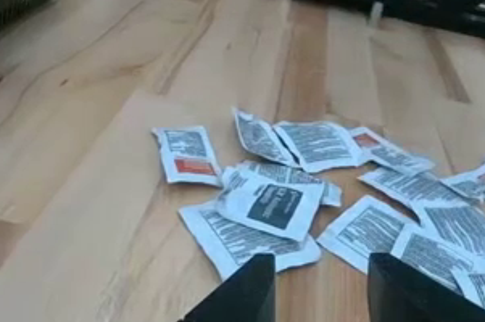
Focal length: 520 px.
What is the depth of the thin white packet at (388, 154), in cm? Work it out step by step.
Physical size ~ 5.2 cm
Endpoints: (353, 136), (421, 172)
Apparent size = sqrt((421 - 353)**2 + (172 - 136)**2) = 77 px
Depth = focal length * physical size / apparent size = 520 * 5.2 / 77 = 35.1 cm
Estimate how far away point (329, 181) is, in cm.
30.9
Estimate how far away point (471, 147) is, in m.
0.384
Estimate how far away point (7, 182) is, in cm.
25.3
